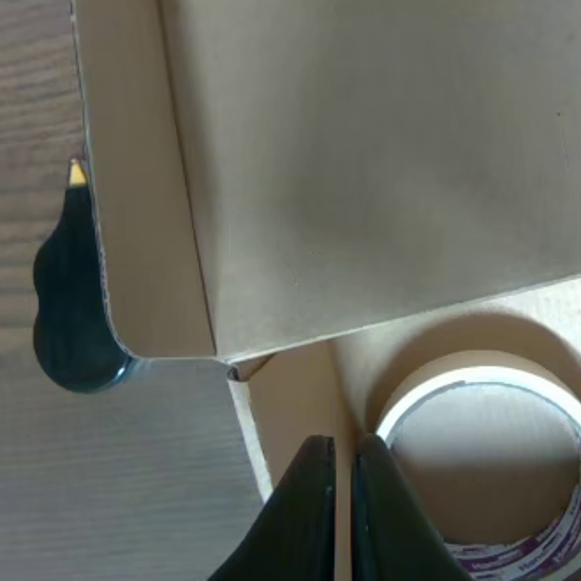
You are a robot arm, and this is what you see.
How far is the white tape roll laterally from where the fingertips are (meters)?
right by 0.082
My camera shows the white tape roll; should I move up or down in this frame to point straight at it?
down
How much more forward travel do the fingers need to be level with the white tape roll (meters)? Digits only.
0.077
